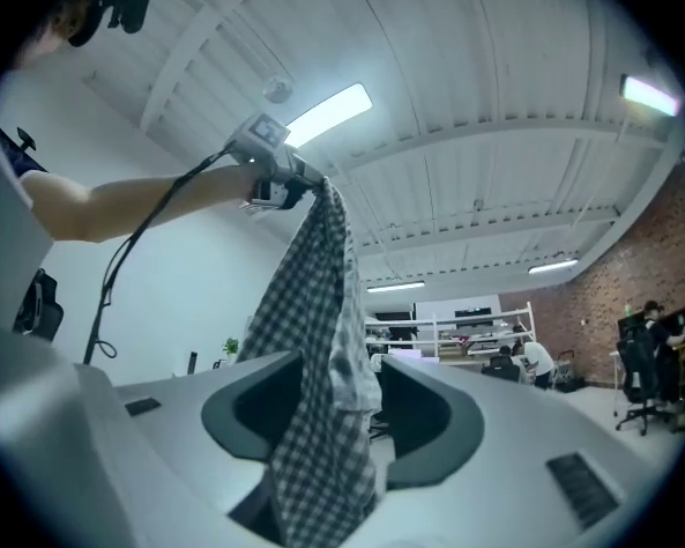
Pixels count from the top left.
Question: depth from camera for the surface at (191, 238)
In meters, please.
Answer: 1.418 m

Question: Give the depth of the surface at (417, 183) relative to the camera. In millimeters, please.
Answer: 1684 mm

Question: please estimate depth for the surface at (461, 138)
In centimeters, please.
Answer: 100.0 cm

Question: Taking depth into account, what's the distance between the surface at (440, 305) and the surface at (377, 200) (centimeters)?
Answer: 552.5 cm

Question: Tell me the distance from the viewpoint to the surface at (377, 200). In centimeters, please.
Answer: 199.2 cm

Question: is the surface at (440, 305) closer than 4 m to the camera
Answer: nope

